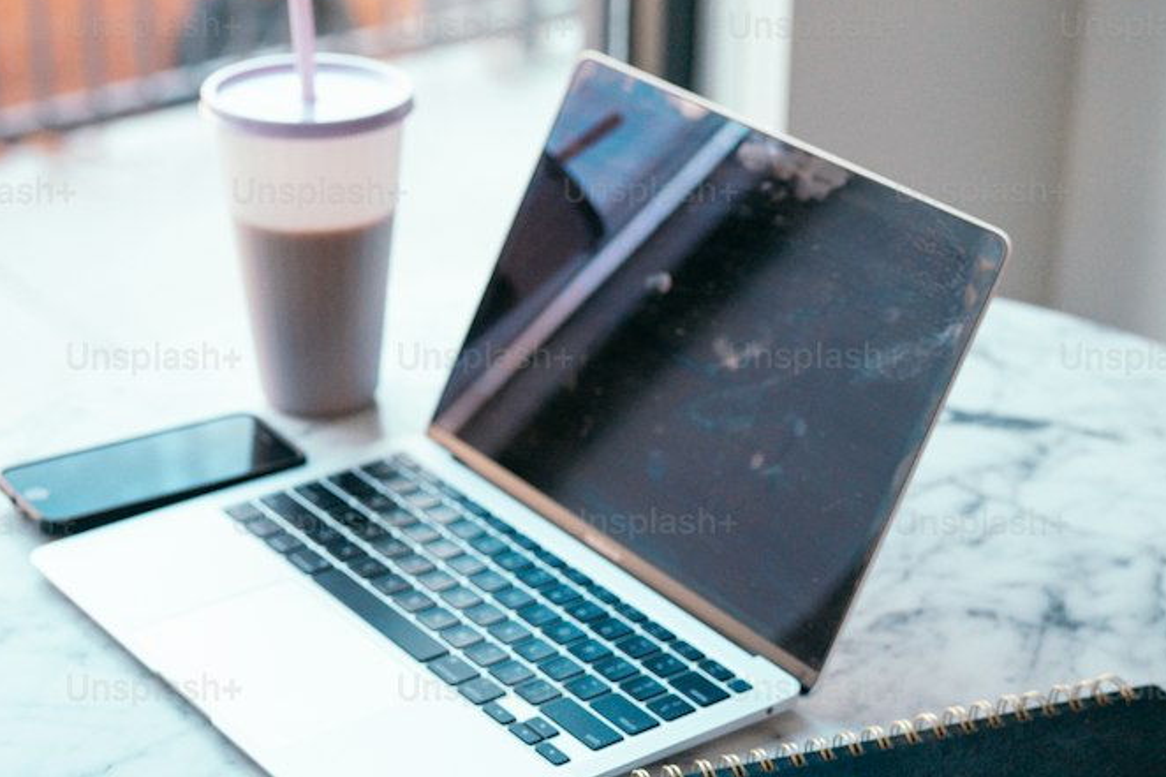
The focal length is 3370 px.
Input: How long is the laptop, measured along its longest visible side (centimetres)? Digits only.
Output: 34
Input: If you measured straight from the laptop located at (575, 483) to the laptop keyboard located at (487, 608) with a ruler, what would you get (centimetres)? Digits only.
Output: 8
